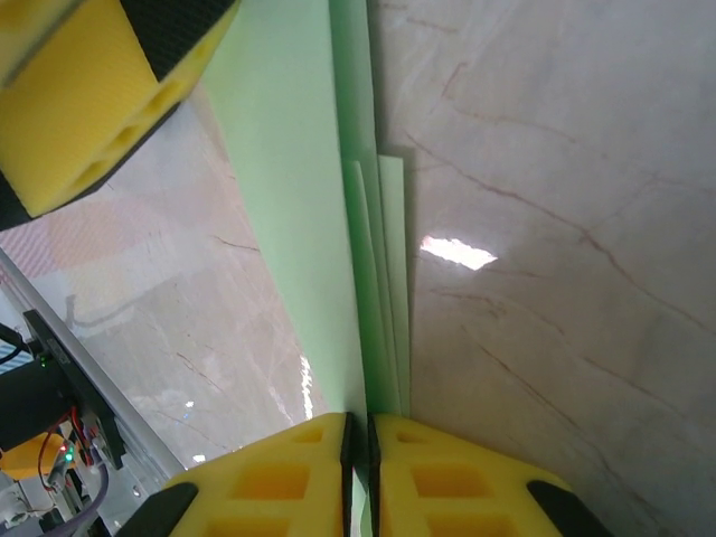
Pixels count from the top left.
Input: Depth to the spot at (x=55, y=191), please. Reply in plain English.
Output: The picture puts the spot at (x=55, y=191) at a depth of 0.084 metres.
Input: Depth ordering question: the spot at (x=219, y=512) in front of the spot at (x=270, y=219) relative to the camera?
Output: Yep.
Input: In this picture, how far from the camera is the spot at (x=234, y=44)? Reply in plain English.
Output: The estimated depth of the spot at (x=234, y=44) from the camera is 0.079 metres.
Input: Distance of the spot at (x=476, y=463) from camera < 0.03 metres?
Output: Nope.
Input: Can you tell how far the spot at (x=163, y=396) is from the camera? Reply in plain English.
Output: In this image, the depth of the spot at (x=163, y=396) is roughly 0.210 metres.
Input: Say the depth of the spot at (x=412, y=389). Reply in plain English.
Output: Measured from the camera, the spot at (x=412, y=389) is 0.083 metres away.
